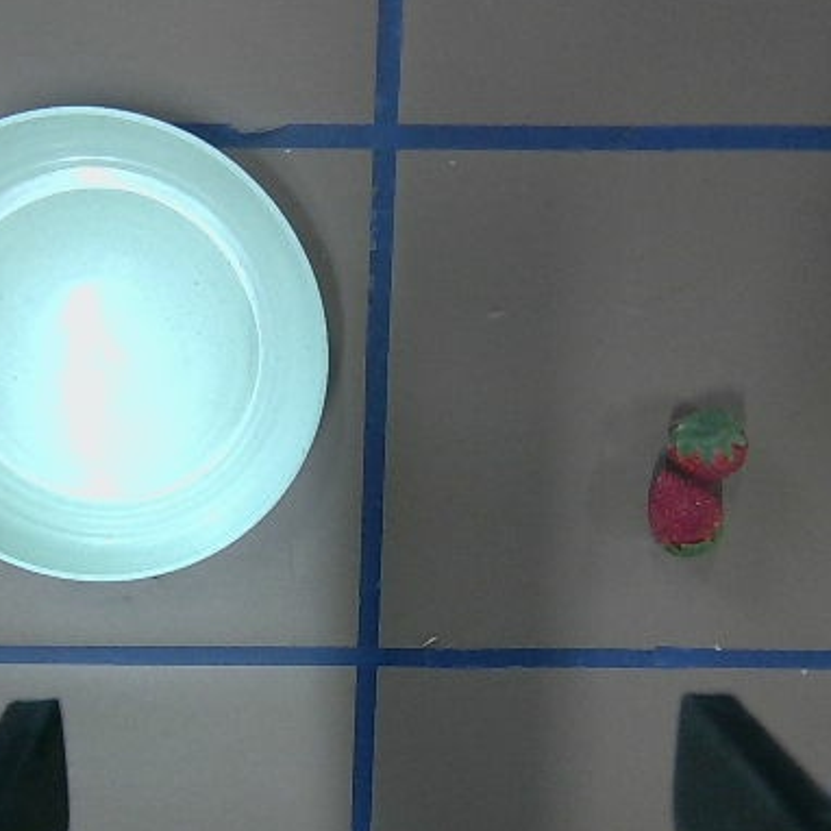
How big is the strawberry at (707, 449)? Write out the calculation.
Actual size ≈ 3.0 cm
Edge pixels: (707, 410), (707, 479)
Apparent size = 479 − 410 = 69 px
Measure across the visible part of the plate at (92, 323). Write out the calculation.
Actual size ≈ 19.7 cm
Edge pixels: (90, 109), (90, 579)
Apparent size = 579 − 109 = 470 px
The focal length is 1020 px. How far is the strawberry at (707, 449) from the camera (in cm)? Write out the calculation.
Distance from the camera = focal length × actual size ÷ apparent size = 1020 × 3.0 ÷ 69 = 44.3 cm
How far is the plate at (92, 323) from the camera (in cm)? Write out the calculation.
Distance from the camera = focal length × actual size ÷ apparent size = 1020 × 19.7 ÷ 470 = 42.8 cm
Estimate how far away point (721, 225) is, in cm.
43.1
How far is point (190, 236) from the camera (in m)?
0.427
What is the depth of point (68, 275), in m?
0.432
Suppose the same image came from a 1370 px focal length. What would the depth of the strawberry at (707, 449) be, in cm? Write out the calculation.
Distance from the camera = focal length × actual size ÷ apparent size = 1370 × 3.0 ÷ 69 = 59.6 cm
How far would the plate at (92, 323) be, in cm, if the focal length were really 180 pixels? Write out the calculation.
Distance from the camera = focal length × actual size ÷ apparent size = 180 × 19.7 ÷ 470 = 7.5 cm
